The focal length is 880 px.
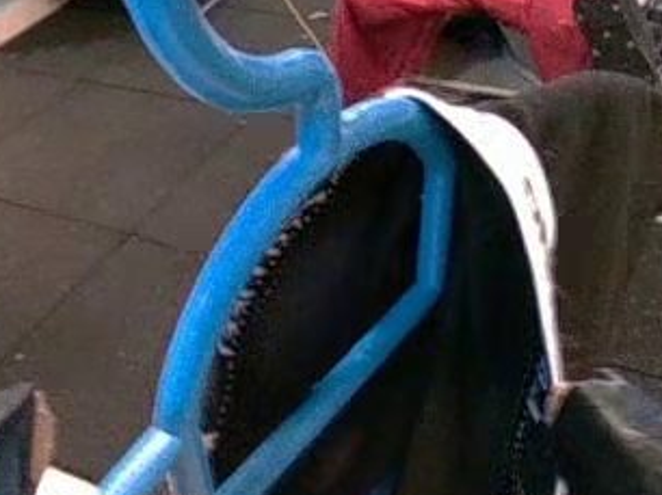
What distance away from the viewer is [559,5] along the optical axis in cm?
112.6

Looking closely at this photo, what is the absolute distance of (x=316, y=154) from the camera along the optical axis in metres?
0.145

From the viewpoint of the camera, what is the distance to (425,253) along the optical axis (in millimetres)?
188

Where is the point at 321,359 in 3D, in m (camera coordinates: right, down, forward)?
(-0.002, 0.023, 0.181)

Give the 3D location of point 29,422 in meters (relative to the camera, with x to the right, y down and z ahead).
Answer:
(-0.034, 0.020, 0.095)

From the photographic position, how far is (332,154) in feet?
0.481

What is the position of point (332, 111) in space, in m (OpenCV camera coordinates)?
(0.000, -0.022, 0.146)

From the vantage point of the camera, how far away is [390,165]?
0.593ft

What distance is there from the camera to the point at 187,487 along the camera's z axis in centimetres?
14.5

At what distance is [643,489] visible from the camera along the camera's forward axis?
87 mm

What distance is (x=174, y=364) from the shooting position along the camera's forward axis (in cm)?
14.1

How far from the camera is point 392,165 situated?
181 millimetres
